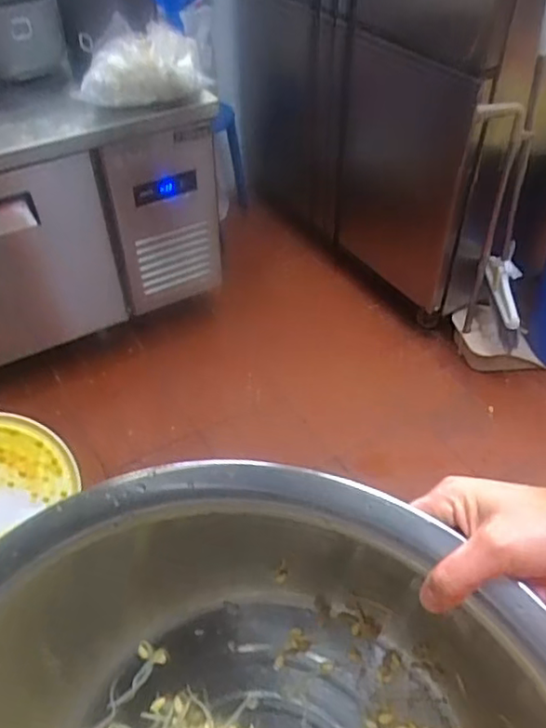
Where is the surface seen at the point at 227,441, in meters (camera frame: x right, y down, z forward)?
(-0.153, 0.261, 2.035)

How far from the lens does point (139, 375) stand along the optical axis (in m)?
1.972

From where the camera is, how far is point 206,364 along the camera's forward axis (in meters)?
2.017

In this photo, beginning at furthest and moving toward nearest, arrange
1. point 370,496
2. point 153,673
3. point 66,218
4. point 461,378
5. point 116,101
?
point 461,378
point 66,218
point 116,101
point 153,673
point 370,496

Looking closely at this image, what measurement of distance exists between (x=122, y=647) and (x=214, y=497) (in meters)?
0.241

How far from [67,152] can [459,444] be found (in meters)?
1.343

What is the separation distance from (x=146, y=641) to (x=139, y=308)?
149.1 centimetres

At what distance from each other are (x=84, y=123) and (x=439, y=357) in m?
1.198

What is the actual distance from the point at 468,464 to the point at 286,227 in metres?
1.208

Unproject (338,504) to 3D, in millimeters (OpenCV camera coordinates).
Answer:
(41, 90, 384)

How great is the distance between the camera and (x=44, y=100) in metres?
1.623

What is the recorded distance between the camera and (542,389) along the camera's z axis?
6.140ft

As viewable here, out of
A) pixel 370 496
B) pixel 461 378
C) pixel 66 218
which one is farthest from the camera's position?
pixel 461 378

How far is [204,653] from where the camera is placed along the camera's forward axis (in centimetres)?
53.2

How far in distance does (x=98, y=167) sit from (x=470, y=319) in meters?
1.182

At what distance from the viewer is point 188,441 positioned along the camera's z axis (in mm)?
2058

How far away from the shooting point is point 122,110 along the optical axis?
147.4 centimetres

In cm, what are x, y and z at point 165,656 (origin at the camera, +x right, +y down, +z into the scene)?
(-9.8, 26.5, 53.4)

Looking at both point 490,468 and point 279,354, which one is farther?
point 279,354

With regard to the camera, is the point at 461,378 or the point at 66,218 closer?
the point at 66,218

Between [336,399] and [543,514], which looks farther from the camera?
[336,399]

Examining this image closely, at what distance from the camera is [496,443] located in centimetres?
181.8

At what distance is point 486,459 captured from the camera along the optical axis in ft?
5.908
